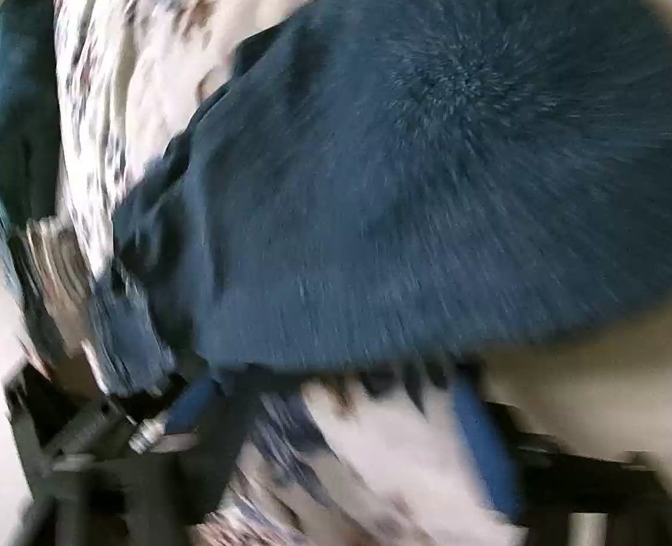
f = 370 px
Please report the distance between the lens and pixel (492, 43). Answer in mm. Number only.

89

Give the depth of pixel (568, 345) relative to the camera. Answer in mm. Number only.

102

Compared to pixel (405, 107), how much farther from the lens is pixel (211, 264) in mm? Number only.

71

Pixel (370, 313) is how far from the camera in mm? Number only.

131

